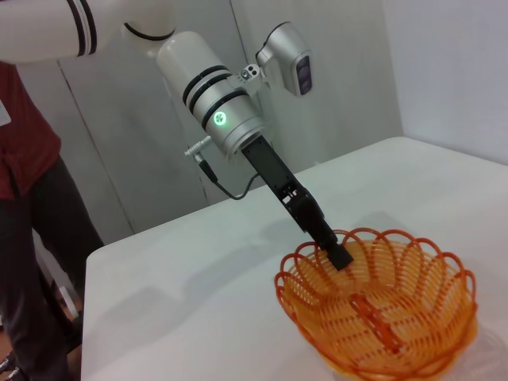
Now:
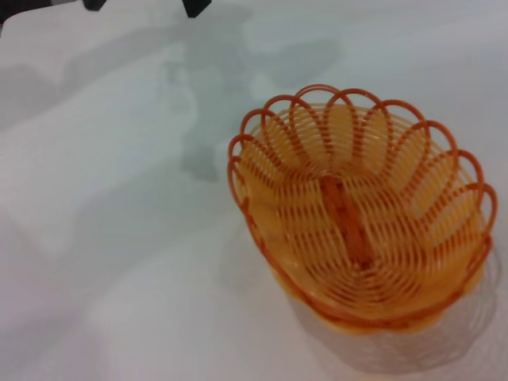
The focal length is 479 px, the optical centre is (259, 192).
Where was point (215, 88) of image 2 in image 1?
[254, 253]
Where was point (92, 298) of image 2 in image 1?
out of view
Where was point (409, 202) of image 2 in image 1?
[420, 301]
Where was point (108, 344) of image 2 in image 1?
out of view
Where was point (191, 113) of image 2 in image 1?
[239, 274]
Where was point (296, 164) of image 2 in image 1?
[327, 291]
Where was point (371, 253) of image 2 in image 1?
[399, 341]
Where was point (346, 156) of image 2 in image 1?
[365, 279]
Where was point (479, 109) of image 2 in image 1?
[465, 229]
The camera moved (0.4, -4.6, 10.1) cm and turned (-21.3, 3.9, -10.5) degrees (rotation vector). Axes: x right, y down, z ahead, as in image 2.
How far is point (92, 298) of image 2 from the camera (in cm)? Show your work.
Same point in image 1: out of view, so can't triangulate
Depth by eye ≈ 29.2 cm
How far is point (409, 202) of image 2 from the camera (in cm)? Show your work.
Same point in image 1: (420, 301)
Lens distortion: small
With the camera's turn undone = (420, 301) rotated by (21.3, -3.9, 10.5) degrees = (376, 145)
Shift in y = 145 - 202 = -57 px
Pixels from centre = 145 - 192 = -47 px
Depth = (focal length × move down - pixels from centre × move ahead) / shift = (479 × (-4.6) - (-47) × 10.1) / (-57) = (-2203.4 - (-474.7)) / (-57) = -1728.7 / (-57) = 30.3 cm
